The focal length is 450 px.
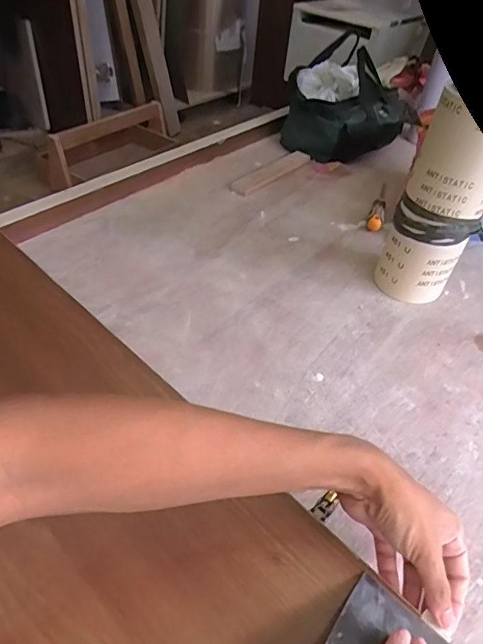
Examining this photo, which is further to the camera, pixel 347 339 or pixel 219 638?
pixel 347 339

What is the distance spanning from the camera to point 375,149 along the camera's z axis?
1.089m

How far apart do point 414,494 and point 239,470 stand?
147 millimetres

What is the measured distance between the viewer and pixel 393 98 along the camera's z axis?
1.046m

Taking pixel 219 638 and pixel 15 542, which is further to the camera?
pixel 15 542

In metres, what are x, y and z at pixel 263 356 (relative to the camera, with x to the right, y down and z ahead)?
(0.031, 0.048, 0.625)

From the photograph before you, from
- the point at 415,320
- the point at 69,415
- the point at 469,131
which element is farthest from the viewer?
the point at 415,320

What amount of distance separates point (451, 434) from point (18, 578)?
1.588 ft

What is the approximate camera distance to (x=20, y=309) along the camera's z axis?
0.524 metres

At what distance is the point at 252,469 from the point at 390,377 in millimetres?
361

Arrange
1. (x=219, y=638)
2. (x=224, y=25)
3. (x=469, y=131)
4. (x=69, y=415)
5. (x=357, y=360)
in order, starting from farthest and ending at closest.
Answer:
(x=224, y=25), (x=357, y=360), (x=469, y=131), (x=219, y=638), (x=69, y=415)

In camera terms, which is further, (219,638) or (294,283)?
(294,283)

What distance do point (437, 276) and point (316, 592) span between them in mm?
492

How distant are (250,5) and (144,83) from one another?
20.48 inches

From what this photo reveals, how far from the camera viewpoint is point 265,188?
36.87 inches

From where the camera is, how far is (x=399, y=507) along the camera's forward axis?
346 mm

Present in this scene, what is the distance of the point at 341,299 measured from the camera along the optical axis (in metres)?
0.719

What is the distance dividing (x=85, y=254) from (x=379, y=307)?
0.488 metres

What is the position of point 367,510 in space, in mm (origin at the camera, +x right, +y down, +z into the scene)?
(101, 151, 361)

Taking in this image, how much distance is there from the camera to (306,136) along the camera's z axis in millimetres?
1019

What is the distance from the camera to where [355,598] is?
35.6 cm

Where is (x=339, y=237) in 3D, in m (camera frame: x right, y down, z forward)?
(0.183, -0.159, 0.840)

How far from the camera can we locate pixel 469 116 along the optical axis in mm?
533
